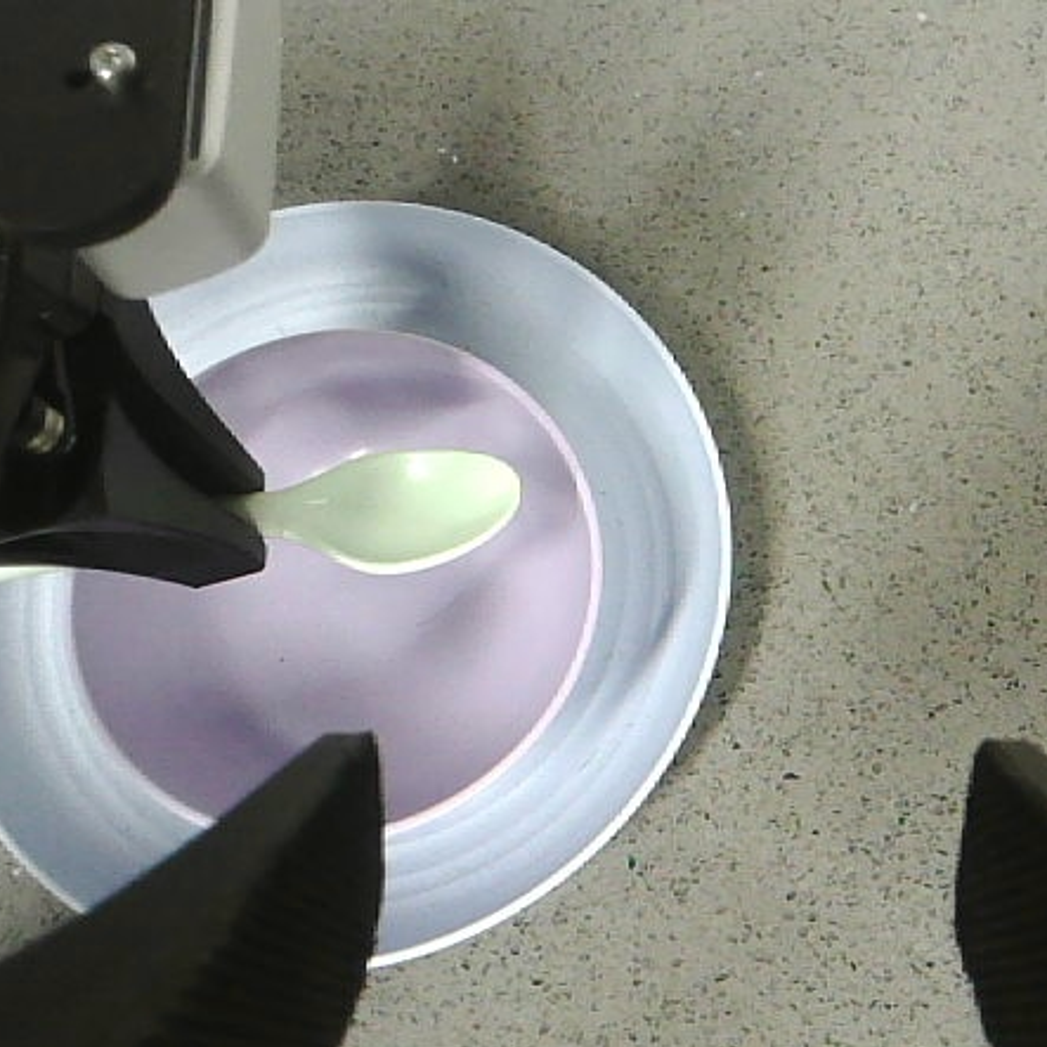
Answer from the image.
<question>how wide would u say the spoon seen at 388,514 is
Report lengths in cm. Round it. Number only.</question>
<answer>3</answer>
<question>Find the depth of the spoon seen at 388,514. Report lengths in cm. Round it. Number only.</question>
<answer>28</answer>
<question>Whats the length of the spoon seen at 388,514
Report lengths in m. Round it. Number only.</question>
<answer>0.06</answer>
